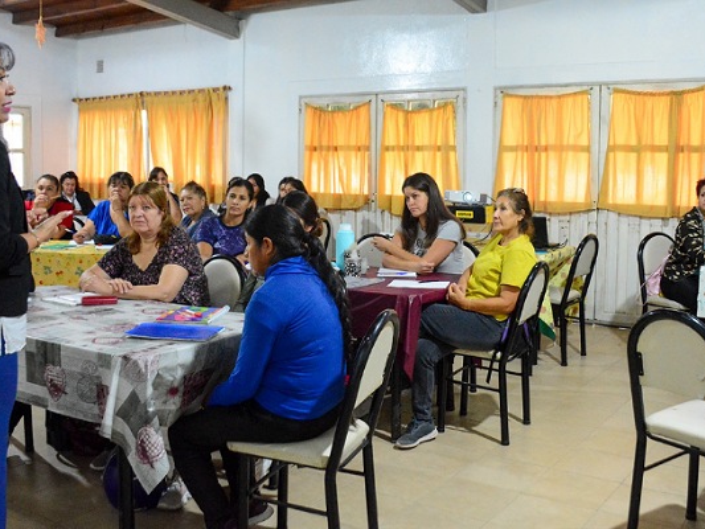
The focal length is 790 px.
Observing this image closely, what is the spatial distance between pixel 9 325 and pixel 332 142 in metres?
6.02

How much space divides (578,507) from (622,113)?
13.8ft

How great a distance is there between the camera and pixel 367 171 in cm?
753

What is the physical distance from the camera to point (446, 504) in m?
2.82

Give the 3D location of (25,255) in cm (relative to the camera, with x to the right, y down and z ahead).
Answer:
(-79, -2, 191)

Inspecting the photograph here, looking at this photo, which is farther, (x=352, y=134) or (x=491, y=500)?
(x=352, y=134)

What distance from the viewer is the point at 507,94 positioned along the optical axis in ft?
22.0

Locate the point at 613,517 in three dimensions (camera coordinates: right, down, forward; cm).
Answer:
(89, 87, 273)

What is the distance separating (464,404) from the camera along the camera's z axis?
3.91m

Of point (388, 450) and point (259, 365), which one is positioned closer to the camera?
point (259, 365)

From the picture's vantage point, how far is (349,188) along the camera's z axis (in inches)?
302

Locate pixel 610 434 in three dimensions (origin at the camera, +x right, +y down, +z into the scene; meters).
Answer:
(1.18, 0.78, 3.64)

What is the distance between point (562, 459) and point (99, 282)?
2024mm

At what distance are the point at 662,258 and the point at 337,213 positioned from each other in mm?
3034

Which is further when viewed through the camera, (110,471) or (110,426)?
(110,471)

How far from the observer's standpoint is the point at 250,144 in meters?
8.30

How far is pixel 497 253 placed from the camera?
11.7ft

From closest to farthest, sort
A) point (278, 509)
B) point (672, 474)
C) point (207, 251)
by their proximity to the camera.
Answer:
point (278, 509)
point (672, 474)
point (207, 251)

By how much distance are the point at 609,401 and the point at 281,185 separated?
12.2 ft

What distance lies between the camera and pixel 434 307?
3517mm

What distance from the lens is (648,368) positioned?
242 centimetres

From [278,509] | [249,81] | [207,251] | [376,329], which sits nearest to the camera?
[376,329]

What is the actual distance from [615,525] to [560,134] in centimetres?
438
